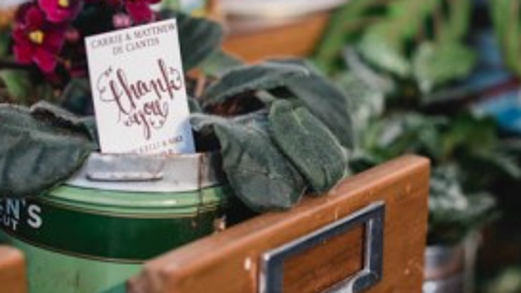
Prompt: Please check if the handwritten card at (140, 90)'s width goes beyond 10 centimetres. True or false?
Response: False

Prompt: Find the distance between the green tin can at (106, 236) and the handwritten card at (140, 90). Answer in a sentence.
Response: A string stretched from the green tin can at (106, 236) to the handwritten card at (140, 90) would measure 7.2 centimetres.

Prompt: Depth estimate for the handwritten card at (140, 90), please. Answer in a sentence.
Response: Along the camera's viewing axis, the handwritten card at (140, 90) is 70.6 centimetres out.

